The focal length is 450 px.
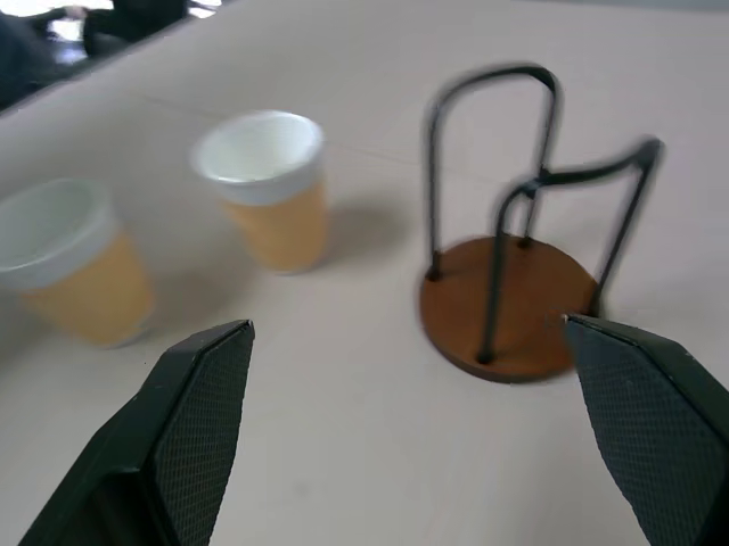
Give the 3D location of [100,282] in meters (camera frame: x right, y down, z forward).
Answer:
(-0.144, 0.005, 0.258)

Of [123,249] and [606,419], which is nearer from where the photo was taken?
[606,419]

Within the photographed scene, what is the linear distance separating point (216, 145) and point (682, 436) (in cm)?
26.8

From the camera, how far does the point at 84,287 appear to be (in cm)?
25.3

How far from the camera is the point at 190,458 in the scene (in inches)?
2.67

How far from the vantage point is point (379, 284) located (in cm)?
29.8

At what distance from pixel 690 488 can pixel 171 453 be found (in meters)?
0.074

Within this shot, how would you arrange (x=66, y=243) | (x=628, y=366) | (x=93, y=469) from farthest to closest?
(x=66, y=243), (x=628, y=366), (x=93, y=469)

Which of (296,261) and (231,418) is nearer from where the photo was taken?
(231,418)

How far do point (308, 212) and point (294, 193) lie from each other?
0.057 ft

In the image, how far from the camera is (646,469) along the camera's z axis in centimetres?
7.4

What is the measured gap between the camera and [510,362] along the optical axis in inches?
9.33

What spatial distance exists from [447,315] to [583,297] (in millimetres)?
79

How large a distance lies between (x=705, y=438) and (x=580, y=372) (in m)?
0.037

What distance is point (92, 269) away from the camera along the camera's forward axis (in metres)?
0.249

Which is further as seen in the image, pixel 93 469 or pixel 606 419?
pixel 606 419

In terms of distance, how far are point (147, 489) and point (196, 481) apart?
1.3cm

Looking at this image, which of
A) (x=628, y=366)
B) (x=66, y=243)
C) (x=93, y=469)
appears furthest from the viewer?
(x=66, y=243)

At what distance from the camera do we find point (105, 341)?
0.939 feet

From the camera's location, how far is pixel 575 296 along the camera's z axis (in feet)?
0.855

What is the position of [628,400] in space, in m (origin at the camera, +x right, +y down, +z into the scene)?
(0.049, 0.023, 0.079)

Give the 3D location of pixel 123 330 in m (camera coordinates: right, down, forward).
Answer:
(-0.145, 0.036, 0.286)

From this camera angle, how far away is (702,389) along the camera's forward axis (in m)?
0.067
